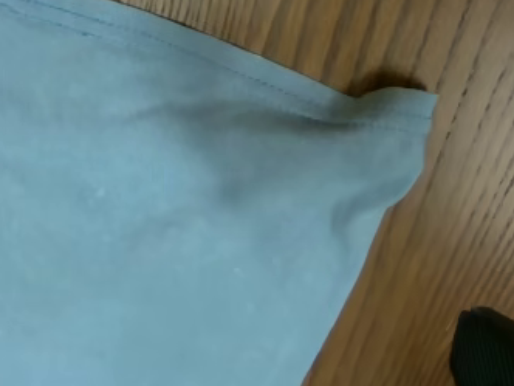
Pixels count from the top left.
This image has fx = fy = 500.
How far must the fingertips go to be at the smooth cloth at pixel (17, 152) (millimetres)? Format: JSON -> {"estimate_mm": 155}
